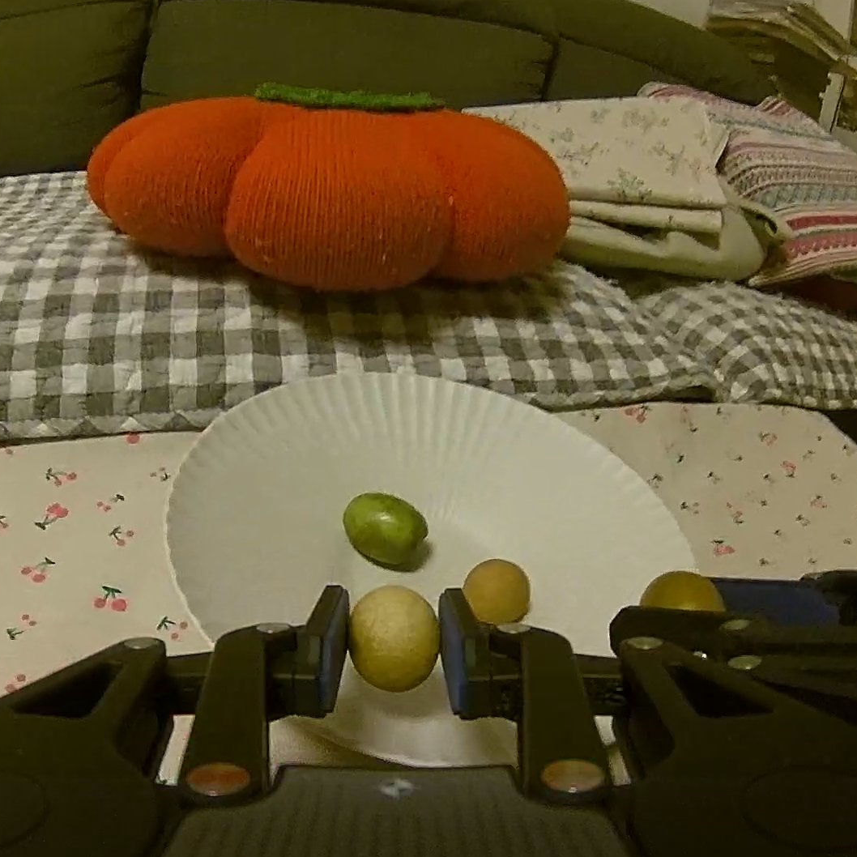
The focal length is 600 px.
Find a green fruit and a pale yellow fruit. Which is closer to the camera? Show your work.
Green fruit: pixel (386, 530), depth ≈ 24.1 cm
Pale yellow fruit: pixel (391, 622), depth ≈ 13.7 cm
Comparison: 13.7 < 24.1
Closer: pale yellow fruit
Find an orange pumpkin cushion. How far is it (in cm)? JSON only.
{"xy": [319, 198], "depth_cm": 29.6}
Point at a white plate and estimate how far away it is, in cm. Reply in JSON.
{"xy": [499, 475], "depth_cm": 29.0}
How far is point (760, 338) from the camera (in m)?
0.453
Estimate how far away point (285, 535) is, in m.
0.236
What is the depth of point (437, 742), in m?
0.155
